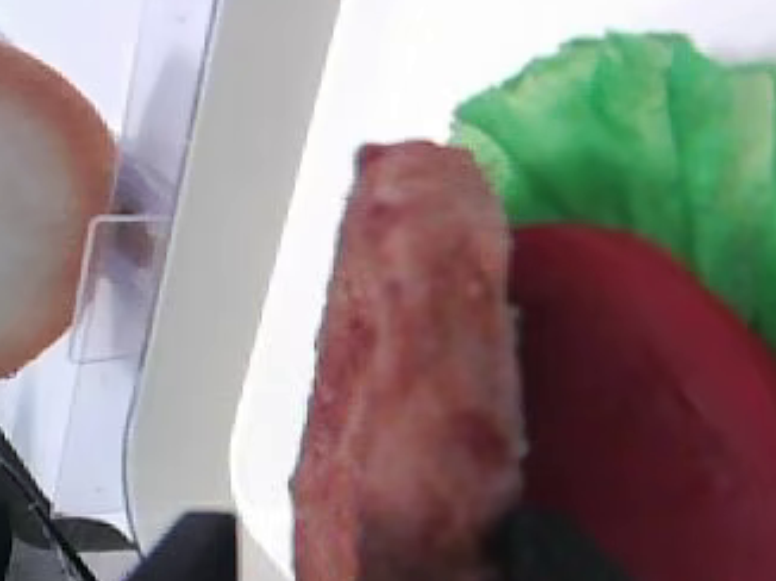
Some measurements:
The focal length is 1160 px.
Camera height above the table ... 152 mm
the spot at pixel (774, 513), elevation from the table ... 31 mm
